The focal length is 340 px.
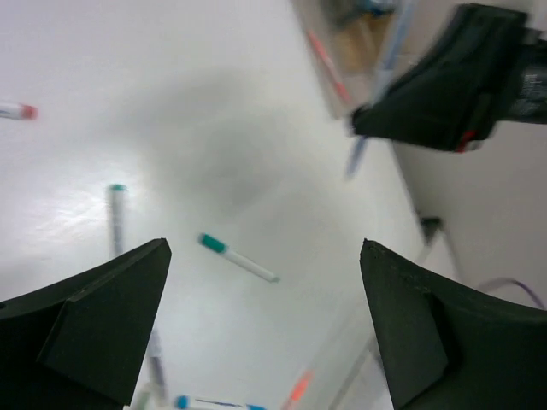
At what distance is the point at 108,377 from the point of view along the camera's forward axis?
98mm

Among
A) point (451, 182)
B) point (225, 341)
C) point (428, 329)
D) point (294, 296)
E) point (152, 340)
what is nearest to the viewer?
point (428, 329)

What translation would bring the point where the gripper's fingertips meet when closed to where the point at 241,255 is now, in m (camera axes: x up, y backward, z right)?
(-0.043, -0.261, -0.036)

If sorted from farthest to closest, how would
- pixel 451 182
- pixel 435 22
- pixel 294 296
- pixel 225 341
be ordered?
pixel 451 182 > pixel 435 22 > pixel 294 296 > pixel 225 341

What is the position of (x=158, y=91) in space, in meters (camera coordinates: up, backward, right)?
(0.124, -0.364, -0.129)

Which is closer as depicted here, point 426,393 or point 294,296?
point 426,393

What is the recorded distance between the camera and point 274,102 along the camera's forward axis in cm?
48.6

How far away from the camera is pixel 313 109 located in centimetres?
54.4

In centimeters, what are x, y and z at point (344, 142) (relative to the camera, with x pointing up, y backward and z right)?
(11.2, -59.3, 11.9)

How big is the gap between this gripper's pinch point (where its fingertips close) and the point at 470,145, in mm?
214

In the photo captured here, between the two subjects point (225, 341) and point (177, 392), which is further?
point (225, 341)

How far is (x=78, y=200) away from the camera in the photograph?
0.30 metres

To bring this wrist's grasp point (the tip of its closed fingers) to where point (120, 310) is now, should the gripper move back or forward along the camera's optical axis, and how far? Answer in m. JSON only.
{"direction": "back", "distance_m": 0.044}

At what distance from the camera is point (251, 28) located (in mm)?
470

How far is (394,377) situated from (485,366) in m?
0.05

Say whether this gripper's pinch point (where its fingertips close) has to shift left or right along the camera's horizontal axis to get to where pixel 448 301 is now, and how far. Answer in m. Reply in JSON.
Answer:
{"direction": "right", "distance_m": 0.047}

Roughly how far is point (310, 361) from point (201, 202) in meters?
0.28

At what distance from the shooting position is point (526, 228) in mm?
716

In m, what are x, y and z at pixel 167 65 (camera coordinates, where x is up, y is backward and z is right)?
(0.158, -0.375, -0.123)

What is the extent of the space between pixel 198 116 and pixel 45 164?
16.8cm

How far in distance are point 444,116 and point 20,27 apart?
1.185 feet

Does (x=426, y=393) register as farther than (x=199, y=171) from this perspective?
No

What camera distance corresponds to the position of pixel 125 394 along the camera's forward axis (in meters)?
0.11

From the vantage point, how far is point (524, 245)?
73.4 cm

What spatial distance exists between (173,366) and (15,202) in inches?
8.36

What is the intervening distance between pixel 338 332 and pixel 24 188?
45.1 cm

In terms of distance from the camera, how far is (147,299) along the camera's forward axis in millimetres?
126
